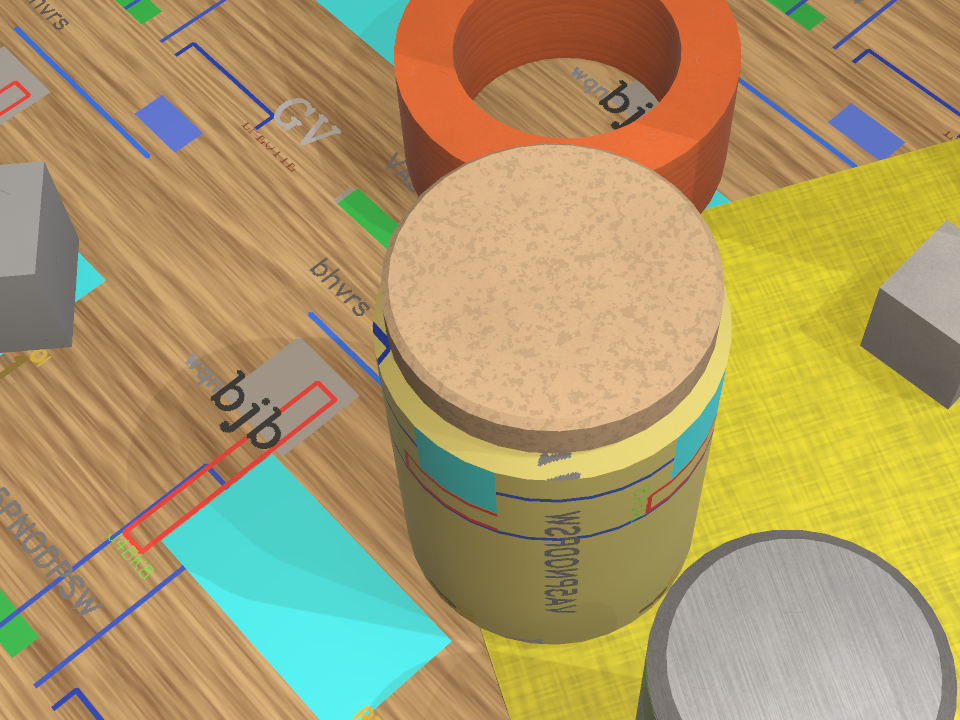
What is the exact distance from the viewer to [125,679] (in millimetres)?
465

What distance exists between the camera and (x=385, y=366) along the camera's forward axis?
0.379m

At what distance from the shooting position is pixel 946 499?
483 mm

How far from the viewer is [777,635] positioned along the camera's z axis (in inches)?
13.19

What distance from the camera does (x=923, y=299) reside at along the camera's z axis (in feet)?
1.571

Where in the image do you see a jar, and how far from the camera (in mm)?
(551, 386), 353 mm

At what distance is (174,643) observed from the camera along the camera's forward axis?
18.52 inches

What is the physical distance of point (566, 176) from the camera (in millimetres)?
383

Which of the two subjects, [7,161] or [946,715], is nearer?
[946,715]

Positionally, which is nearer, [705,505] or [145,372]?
[705,505]

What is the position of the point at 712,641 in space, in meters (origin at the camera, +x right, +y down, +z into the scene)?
(0.050, 0.060, 0.335)

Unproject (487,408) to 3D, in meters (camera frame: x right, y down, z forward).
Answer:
(0.002, 0.011, 0.351)

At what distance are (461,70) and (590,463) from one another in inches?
8.81

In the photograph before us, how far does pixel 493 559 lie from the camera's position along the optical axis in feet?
1.348

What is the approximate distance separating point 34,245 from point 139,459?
0.076m

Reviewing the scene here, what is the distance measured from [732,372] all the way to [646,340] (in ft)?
0.514

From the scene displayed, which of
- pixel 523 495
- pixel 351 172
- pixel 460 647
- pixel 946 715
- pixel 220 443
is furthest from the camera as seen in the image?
pixel 351 172

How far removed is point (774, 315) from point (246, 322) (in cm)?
17.7
